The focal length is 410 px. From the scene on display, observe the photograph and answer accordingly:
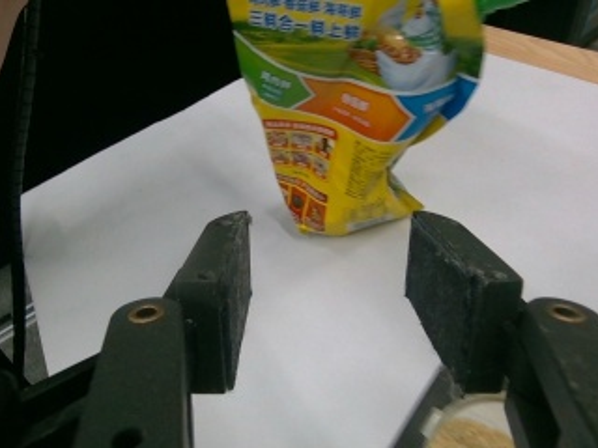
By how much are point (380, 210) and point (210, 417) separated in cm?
16.9

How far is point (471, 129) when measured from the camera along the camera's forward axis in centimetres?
35.9

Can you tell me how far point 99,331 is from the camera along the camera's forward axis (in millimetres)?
300

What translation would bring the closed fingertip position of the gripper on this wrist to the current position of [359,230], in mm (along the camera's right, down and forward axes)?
(38, -4, 198)

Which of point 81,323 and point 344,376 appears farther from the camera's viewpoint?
point 81,323

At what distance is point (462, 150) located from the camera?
13.50 inches

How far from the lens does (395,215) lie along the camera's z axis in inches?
11.60

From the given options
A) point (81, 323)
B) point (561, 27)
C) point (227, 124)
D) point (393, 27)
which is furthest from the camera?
point (561, 27)

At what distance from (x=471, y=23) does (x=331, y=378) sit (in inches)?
7.78

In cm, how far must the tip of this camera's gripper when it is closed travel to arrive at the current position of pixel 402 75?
12.9

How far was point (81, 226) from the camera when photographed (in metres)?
0.383

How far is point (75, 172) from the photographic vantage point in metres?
0.443

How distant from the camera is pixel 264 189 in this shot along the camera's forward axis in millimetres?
366

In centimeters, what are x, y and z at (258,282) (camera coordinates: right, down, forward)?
(-3.0, 4.3, 29.8)

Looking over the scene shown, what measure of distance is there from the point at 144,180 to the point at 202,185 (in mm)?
68

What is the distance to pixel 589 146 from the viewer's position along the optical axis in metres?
0.312

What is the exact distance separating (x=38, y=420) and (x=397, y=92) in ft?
0.648

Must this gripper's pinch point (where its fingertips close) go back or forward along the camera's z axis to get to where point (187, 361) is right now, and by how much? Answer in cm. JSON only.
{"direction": "back", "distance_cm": 4.8}

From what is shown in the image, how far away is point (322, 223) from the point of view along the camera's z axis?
29.0 centimetres

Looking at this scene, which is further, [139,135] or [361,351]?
[139,135]

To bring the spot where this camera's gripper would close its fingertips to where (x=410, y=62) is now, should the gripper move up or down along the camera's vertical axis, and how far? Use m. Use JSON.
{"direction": "up", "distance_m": 0.087}

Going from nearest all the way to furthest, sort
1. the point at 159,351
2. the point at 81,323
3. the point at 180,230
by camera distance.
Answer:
1. the point at 159,351
2. the point at 81,323
3. the point at 180,230

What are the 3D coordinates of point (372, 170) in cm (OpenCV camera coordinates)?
(4.4, -3.1, 24.0)

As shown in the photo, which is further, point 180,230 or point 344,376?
point 180,230

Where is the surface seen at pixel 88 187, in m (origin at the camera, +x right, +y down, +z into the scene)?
(-0.219, -0.038, 0.421)

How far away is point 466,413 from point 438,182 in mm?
178

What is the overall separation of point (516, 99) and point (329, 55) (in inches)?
9.72
